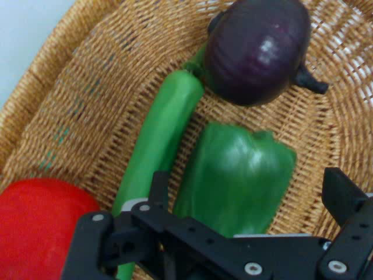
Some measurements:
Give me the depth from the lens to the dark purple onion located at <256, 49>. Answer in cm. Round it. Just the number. 22
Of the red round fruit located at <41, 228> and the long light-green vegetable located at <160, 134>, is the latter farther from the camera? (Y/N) Y.
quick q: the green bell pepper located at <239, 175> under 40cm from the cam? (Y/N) Y.
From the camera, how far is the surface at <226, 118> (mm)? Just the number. 286
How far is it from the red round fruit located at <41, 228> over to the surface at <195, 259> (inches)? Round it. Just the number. 5
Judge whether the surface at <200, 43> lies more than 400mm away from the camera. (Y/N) N.
